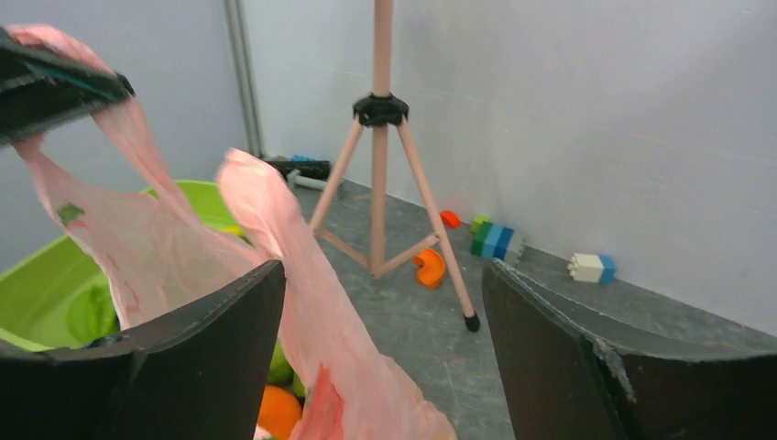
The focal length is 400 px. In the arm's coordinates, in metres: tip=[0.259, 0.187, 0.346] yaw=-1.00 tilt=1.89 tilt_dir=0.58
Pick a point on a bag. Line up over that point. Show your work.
Bag: pixel (169, 260)
Going straight down, the gripper lands: below the image
Offset right in the image ≈ -0.131 m
Offset up in the image ≈ 0.075 m
Image right, in the arm's axes = (cos(yaw), sin(yaw)) = (cos(-1.00), sin(-1.00)) = (0.540, -0.841)
Image up, in the arm's axes = (-sin(yaw), cos(yaw)) = (0.841, 0.540)
Move = offset right × image right + offset up × image up = -0.131 × (0.540, -0.841) + 0.075 × (0.841, 0.540) = (-0.008, 0.151) m
Target = tip + move = (0.259, 0.187) + (-0.008, 0.151) = (0.251, 0.338) m
Length of the move = √((-0.008)² + 0.151²) = 0.151 m
Lined up before the move (within 0.02 m)? 0.151 ≥ 0.02, so no
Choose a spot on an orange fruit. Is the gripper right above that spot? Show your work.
Orange fruit: pixel (281, 410)
Going straight down, the gripper lands: below the image
Offset right in the image ≈ -0.079 m
Offset up in the image ≈ 0.075 m
Image right, in the arm's axes = (cos(yaw), sin(yaw)) = (cos(-1.00), sin(-1.00)) = (0.540, -0.841)
Image up, in the arm's axes = (-sin(yaw), cos(yaw)) = (0.841, 0.540)
Move = offset right × image right + offset up × image up = -0.079 × (0.540, -0.841) + 0.075 × (0.841, 0.540) = (0.020, 0.107) m
Target = tip + move = (0.259, 0.187) + (0.020, 0.107) = (0.279, 0.294) m
Length of the move = √(0.020² + 0.107²) = 0.109 m
Lined up (within 0.02 m)? 0.109 ≥ 0.02, so no
